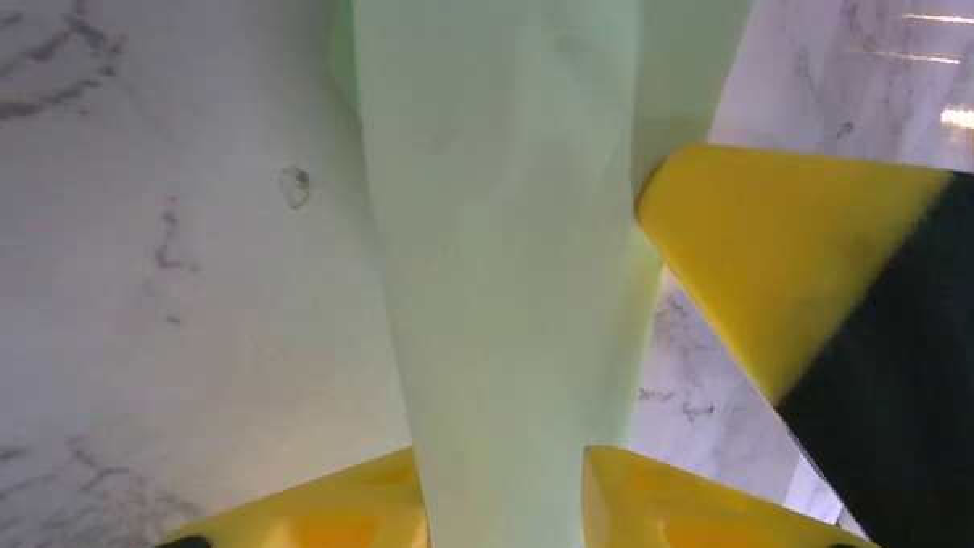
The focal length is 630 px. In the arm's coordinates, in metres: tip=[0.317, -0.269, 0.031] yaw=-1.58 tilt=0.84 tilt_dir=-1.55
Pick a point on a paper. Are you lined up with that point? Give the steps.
Paper: pixel (499, 220)
Where the gripper would land if it went straight down: (433, 418)
Error right in the picture ~ 0.017 m
Error up in the picture ~ 0.031 m
Picture right, in the arm's axes = (cos(yaw), sin(yaw)) = (cos(-1.58), sin(-1.58)) = (-0.009, -1.000)
Picture up, in the arm's axes = (-sin(yaw), cos(yaw)) = (1.000, -0.009)
Move = error right * picture right + error up * picture up = 0.017 * (-0.009, -1.000) + 0.031 * (1.000, -0.009) = (0.031, -0.017) m
Goal = tip + move = (0.317, -0.269) + (0.031, -0.017) = (0.348, -0.286) m
Distance to move = sqrt(0.031**2 + (-0.017)**2) = 0.035 m
Lined up (within 0.02 m)? 0.035 >= 0.02, so no
